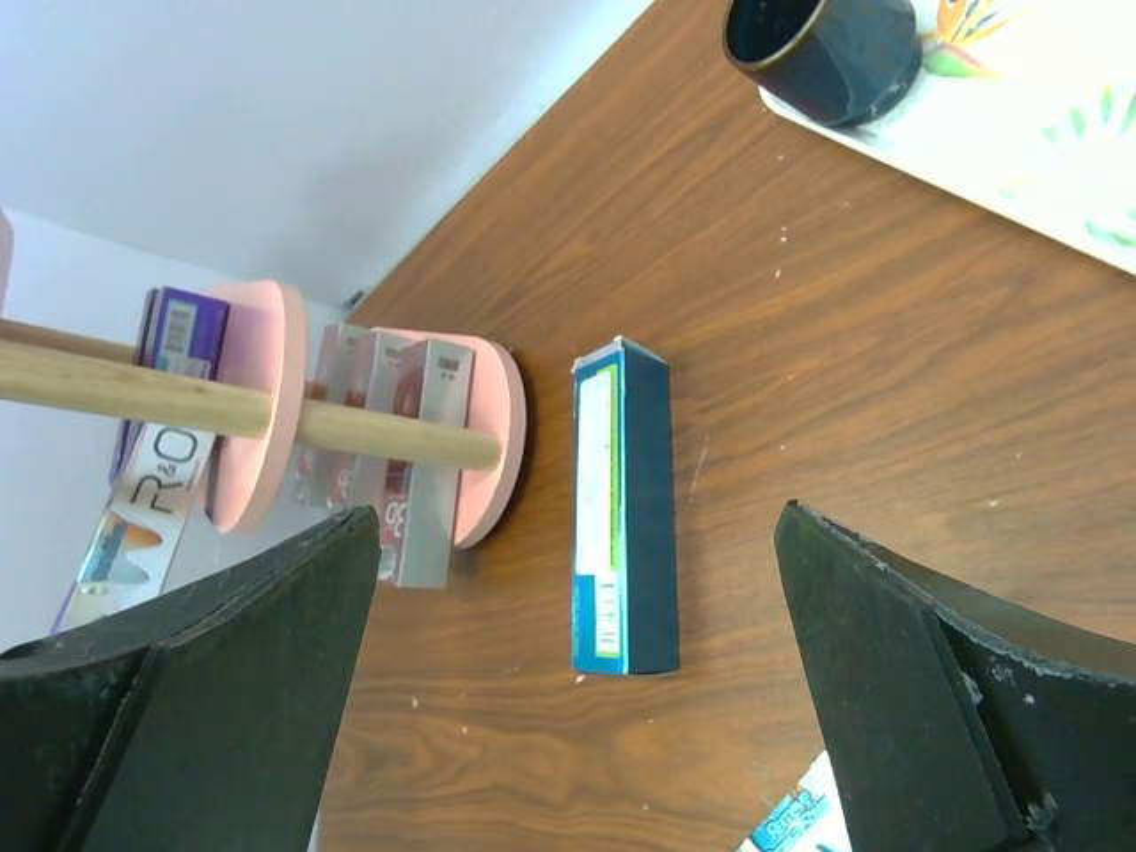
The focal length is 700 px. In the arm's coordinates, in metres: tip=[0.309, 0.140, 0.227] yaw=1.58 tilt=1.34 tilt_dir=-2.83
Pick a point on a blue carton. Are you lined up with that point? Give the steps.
Blue carton: pixel (625, 586)
Spot straight below the gripper: (997, 588)
Offset right in the picture: about -0.173 m
Offset up in the picture: about 0.014 m
Picture right, in the arm's axes = (cos(yaw), sin(yaw)) = (cos(1.58), sin(1.58)) = (-0.009, 1.000)
Picture up, in the arm's axes = (-sin(yaw), cos(yaw)) = (-1.000, -0.009)
Move = offset right * picture right + offset up * picture up = -0.173 * (-0.009, 1.000) + 0.014 * (-1.000, -0.009) = (-0.012, -0.173) m
Goal = tip + move = (0.309, 0.140) + (-0.012, -0.173) = (0.297, -0.033) m
Distance to move = sqrt((-0.012)^2 + (-0.173)^2) = 0.173 m
Lined up (within 0.02 m)? 0.173 >= 0.02, so no
